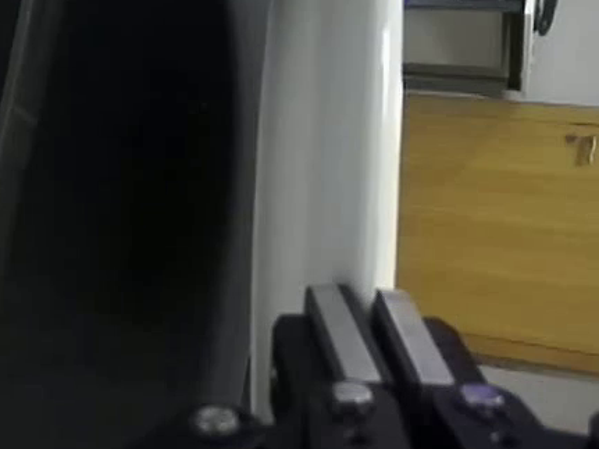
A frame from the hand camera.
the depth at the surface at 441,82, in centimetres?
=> 403.9 centimetres, roughly.
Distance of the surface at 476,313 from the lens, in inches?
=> I'd estimate 153.2 inches.
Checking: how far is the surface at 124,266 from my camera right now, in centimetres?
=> Approximately 27.4 centimetres.
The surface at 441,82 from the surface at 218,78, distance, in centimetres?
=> I'd say 378.8 centimetres.
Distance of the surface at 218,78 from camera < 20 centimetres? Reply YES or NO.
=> NO
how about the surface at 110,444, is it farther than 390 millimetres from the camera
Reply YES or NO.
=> NO
